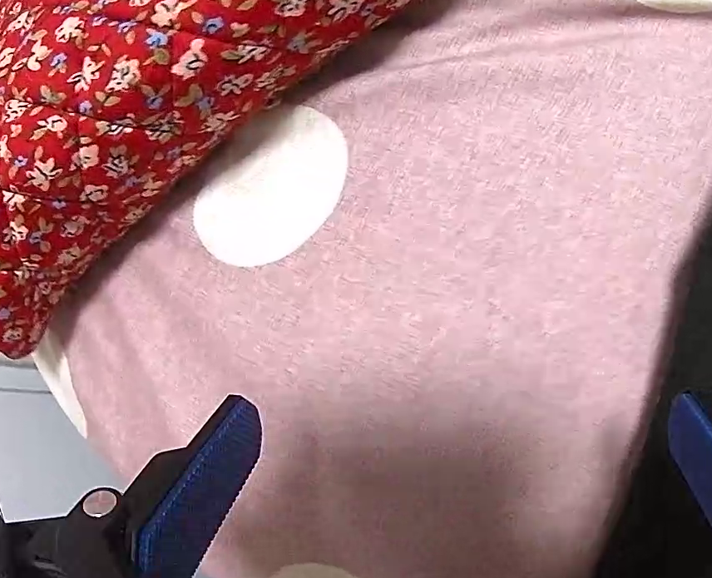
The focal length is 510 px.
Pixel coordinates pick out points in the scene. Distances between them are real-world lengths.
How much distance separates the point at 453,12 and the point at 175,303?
0.617 feet

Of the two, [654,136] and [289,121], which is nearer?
[654,136]

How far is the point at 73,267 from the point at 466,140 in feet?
0.672

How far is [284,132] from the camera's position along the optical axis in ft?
0.743

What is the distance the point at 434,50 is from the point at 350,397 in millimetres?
150

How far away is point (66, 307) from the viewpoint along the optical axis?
288 mm

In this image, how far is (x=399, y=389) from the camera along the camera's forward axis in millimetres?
187

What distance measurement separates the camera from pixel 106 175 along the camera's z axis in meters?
0.205

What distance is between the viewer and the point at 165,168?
218 mm

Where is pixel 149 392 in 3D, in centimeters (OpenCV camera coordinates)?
(-10.8, 5.4, 24.6)

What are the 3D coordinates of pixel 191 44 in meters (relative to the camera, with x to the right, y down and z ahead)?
(-0.068, -0.092, 0.176)

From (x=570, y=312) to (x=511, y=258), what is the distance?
2.9 cm

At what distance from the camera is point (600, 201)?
0.166m

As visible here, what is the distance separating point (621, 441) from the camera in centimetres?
15.2

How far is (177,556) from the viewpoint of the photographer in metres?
0.075

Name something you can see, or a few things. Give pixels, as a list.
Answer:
- red floral quilted cushion (200,19)

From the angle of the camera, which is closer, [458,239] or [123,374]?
[458,239]
